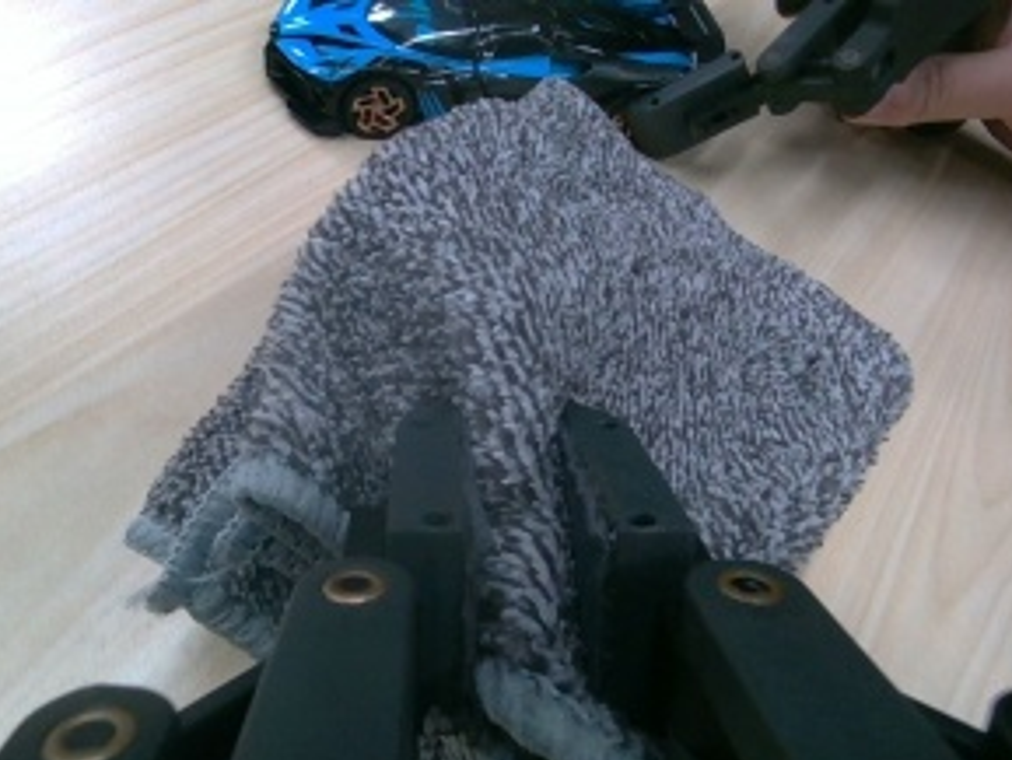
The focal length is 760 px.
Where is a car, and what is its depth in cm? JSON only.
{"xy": [376, 61], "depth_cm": 23.1}
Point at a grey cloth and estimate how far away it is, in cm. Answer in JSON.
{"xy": [523, 278], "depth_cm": 11.8}
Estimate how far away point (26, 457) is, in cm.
17.1
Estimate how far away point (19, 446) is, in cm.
17.3
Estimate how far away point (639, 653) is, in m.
0.077
